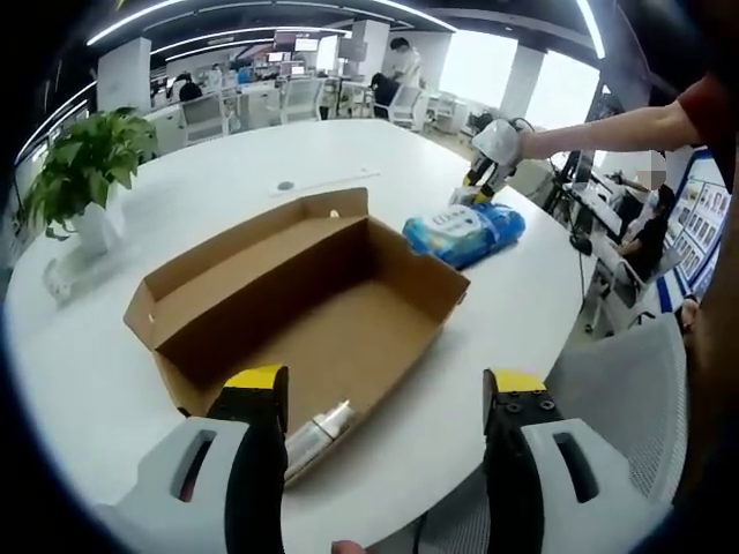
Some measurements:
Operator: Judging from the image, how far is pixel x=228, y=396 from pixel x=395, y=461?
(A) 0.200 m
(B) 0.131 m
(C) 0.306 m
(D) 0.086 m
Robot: (A)
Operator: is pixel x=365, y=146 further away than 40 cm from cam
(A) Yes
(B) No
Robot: (A)
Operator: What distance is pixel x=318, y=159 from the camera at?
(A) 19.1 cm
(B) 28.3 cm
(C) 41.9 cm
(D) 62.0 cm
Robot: (D)
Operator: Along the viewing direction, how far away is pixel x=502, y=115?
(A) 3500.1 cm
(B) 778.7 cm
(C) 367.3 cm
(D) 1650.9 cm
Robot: (C)
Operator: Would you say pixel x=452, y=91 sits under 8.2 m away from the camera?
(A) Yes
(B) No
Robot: (A)
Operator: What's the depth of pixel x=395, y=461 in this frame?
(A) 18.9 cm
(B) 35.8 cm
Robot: (A)
